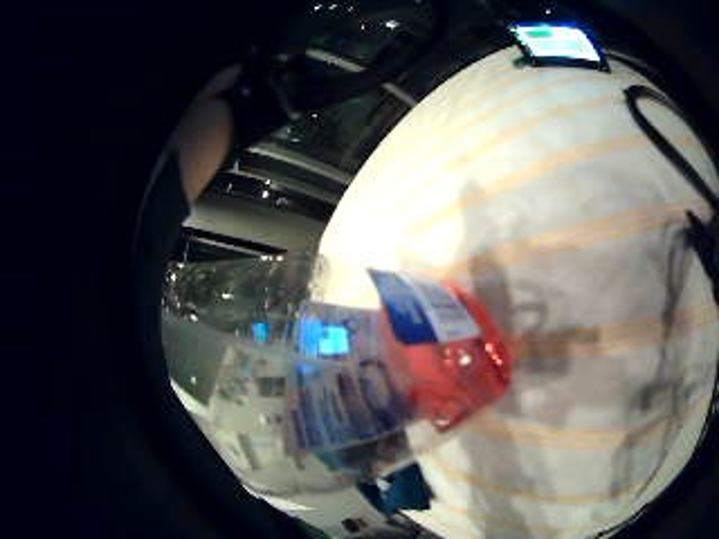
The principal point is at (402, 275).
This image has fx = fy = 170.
(1) is the surface at (502, 167) further away than 0.05 m from cam
Reply YES or NO.
Solution: YES
(2) I'd like the distance from the camera to the surface at (441, 129).
Solution: 0.214 m
(3) Need depth of the surface at (533, 236) from the camera.
Solution: 0.099 m
